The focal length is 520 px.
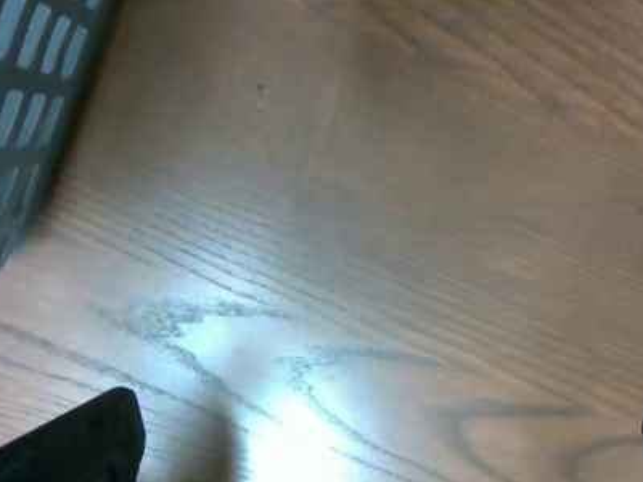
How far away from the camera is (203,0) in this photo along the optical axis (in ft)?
1.038

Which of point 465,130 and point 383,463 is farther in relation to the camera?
point 383,463

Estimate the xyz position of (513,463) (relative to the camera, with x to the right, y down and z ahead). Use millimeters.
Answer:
(138, 160, 360)

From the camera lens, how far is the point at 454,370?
13.77 inches

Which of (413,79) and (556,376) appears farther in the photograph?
(556,376)

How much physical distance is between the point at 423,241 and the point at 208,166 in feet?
0.470

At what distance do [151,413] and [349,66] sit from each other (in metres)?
0.256

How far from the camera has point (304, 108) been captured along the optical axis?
1.065 ft

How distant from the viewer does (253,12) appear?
0.317 meters

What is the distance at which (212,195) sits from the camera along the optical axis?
33.4cm

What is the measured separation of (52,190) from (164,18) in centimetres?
12.3

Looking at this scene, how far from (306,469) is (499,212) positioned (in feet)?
0.716

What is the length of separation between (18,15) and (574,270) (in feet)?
1.081

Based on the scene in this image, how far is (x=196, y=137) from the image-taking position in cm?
32.9

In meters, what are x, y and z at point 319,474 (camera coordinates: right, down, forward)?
(-0.001, 0.161, 0.363)

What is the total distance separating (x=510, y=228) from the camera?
334 millimetres

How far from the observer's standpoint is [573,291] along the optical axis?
0.340m

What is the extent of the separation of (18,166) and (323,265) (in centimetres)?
17.1

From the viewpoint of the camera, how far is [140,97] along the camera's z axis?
1.068 feet

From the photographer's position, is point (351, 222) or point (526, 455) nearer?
point (351, 222)

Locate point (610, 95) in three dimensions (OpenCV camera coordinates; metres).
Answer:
(0.189, -0.096, 0.319)
